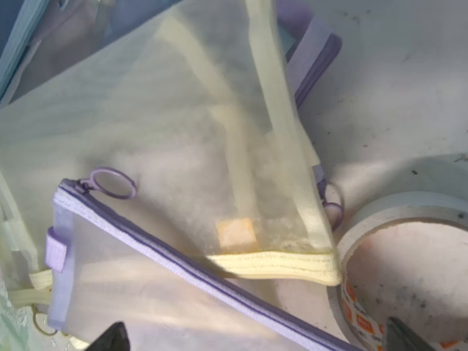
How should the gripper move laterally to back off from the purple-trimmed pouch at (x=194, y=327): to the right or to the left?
right
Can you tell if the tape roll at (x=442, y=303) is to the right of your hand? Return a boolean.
true
